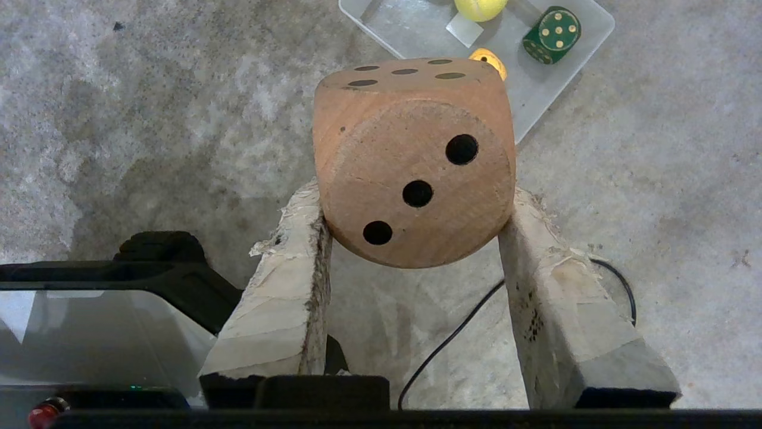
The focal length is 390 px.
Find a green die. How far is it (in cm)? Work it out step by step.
Location: (551, 37)
Endpoints: (536, 22), (569, 49)
Size in pixels = √((569 − 536)² + (49 − 22)²) = 43 px
Actual size ≈ 5.0 cm
Depth = focal length × actual size ÷ size in pixels = 390 × 5.0 ÷ 43 = 45.3 cm
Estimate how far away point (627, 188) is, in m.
0.526
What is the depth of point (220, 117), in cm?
54.2
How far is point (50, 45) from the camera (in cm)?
53.9
